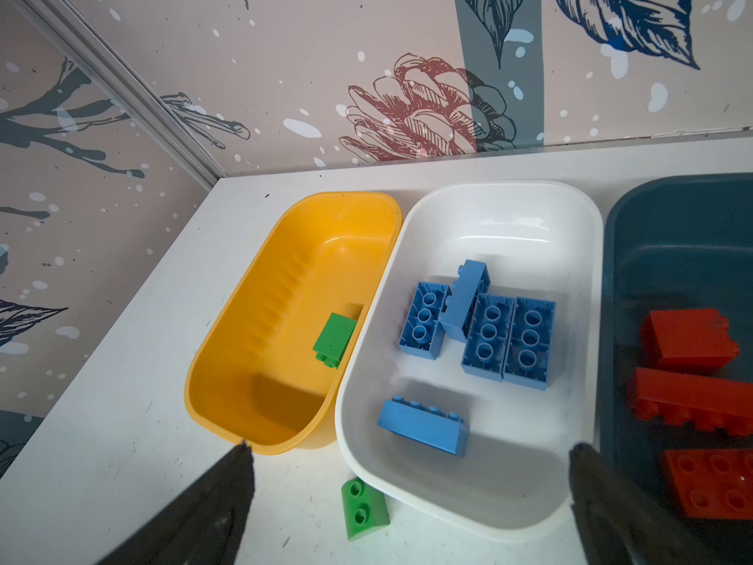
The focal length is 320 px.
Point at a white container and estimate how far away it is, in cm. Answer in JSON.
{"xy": [527, 228], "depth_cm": 30.8}
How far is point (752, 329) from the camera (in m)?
0.223
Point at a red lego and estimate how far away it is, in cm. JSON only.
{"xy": [725, 483], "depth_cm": 17.6}
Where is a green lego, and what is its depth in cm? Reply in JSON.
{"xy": [364, 501], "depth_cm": 22.5}
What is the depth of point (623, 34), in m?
0.309
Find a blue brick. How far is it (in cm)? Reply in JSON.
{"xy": [436, 428], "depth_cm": 22.7}
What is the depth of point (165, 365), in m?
0.403
